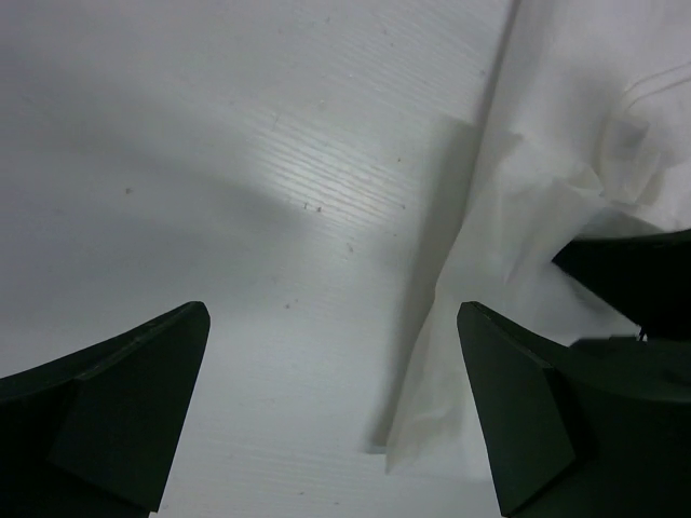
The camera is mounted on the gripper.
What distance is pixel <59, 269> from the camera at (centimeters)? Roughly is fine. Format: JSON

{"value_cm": 19}

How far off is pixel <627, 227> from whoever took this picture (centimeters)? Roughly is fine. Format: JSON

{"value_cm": 25}

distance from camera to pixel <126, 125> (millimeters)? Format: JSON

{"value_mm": 188}

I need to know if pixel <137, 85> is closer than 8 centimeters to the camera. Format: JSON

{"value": false}

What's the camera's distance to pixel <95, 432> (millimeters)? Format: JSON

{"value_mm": 85}

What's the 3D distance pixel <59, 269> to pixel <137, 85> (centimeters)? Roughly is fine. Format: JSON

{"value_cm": 9}

